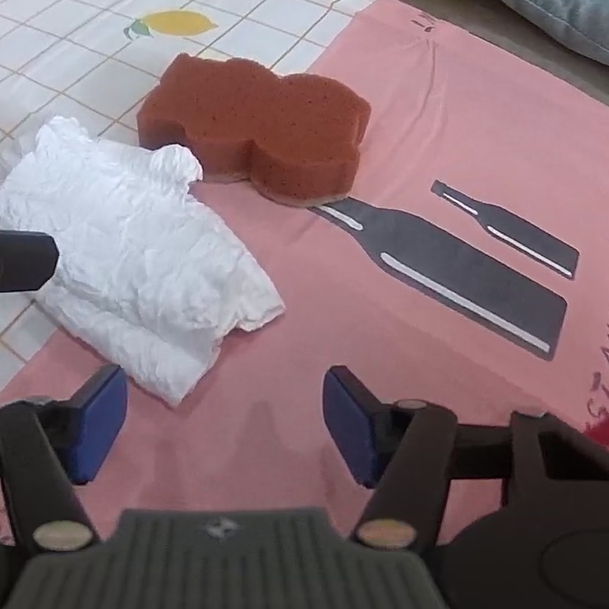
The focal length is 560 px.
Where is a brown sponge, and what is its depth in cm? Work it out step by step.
Location: (290, 133)
Opposite edges: (143, 103), (359, 152)
Size in the image = sqrt((359 - 143)^2 + (152 - 103)^2) = 221 px
Physical size: about 12.0 cm
Distance = focal length * physical size / size in the image = 560 * 12.0 / 221 = 30.4 cm
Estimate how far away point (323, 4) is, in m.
0.416
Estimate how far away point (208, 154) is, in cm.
28.6
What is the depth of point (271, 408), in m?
0.233
